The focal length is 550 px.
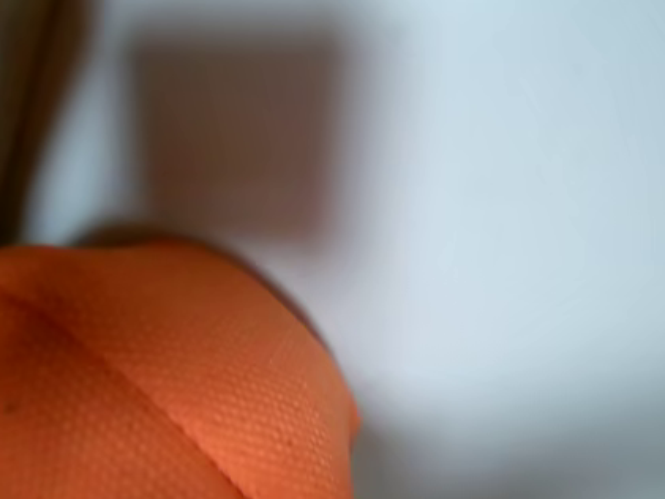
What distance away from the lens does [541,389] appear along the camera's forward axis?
99 millimetres

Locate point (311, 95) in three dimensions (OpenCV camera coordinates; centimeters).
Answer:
(-0.3, -2.2, 8.0)

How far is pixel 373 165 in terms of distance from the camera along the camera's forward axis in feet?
0.274

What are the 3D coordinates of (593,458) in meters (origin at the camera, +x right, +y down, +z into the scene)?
(0.048, 0.039, 0.105)

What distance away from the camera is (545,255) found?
0.291 feet

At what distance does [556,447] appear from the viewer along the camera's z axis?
104mm

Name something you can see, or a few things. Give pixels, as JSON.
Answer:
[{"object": "bag", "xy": [103, 461]}]

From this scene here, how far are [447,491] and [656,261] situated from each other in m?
0.057

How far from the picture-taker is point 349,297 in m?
0.092

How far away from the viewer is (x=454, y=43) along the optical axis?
0.077 m

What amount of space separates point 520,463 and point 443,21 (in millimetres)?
80

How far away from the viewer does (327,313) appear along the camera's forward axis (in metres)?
0.093

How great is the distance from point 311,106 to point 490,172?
0.093 ft

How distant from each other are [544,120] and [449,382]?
47 mm

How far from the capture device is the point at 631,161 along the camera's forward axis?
83mm
